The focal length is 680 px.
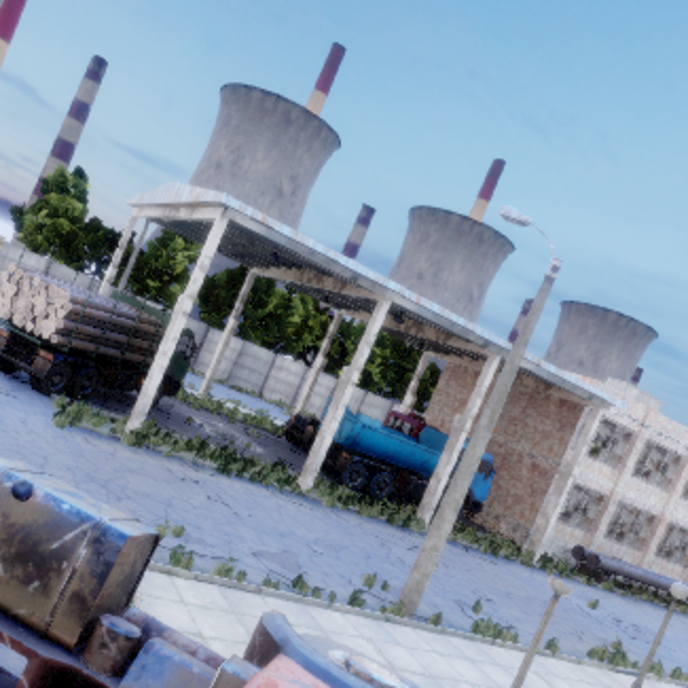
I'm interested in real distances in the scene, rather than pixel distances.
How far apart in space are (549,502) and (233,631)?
2418cm

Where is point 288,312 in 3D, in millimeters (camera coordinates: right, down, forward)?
(-4724, -2513, 55678)

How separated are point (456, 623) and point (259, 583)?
5962mm

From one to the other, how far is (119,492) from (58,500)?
1142 cm

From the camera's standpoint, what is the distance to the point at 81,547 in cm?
454

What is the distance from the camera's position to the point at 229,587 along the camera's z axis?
41.7ft

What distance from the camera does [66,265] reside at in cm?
4732

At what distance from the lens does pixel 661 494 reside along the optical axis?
37745mm

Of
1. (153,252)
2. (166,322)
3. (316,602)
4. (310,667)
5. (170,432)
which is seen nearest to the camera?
(310,667)

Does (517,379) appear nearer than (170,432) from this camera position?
No

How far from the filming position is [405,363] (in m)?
62.5

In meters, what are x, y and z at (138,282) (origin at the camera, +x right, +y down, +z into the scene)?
(-15.59, -4.54, 49.89)

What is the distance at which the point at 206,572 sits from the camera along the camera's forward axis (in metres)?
13.0

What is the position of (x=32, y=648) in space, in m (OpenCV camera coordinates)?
(-2.06, 2.01, 4.23)

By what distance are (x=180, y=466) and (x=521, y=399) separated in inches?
862

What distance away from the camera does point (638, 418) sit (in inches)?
1404

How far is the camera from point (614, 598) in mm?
31674

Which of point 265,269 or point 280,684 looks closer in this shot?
point 280,684

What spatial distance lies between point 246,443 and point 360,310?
11.2 m

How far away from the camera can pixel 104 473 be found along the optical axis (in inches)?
642

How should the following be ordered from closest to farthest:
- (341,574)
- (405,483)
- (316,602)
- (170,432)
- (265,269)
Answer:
(316,602) → (341,574) → (170,432) → (405,483) → (265,269)

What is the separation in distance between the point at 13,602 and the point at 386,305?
21.4 meters
